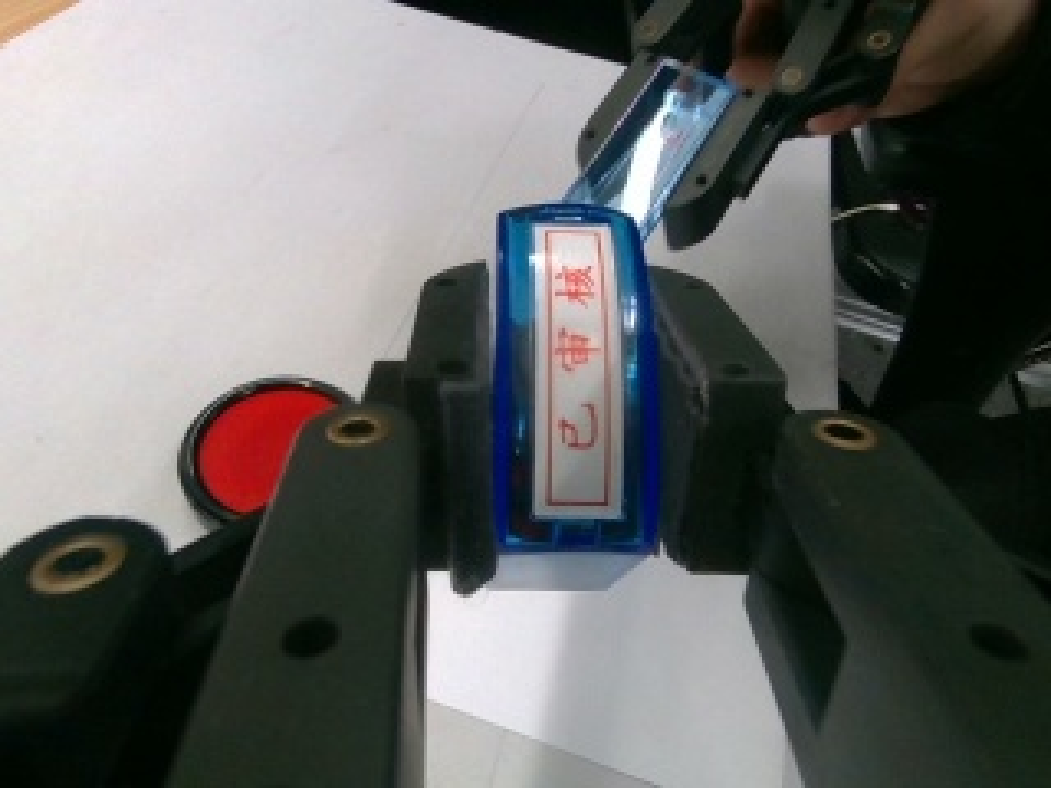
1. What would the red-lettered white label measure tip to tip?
Approx. 1.7 inches.
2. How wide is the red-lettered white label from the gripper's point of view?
Approx. 0.5 inches.
